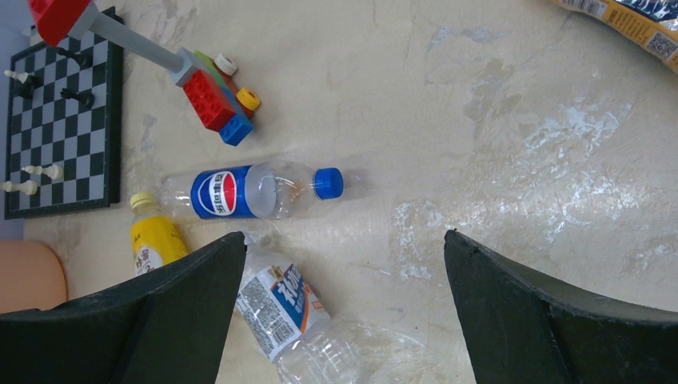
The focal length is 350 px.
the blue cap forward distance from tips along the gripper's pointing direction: 15.3 cm
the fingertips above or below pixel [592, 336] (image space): Above
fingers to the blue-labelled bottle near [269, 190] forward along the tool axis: 15.7 cm
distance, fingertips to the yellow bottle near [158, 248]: 34.7 cm
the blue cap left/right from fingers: Left by 1.4 cm
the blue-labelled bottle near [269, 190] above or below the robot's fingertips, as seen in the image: Above
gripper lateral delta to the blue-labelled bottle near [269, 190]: Left by 7.2 cm
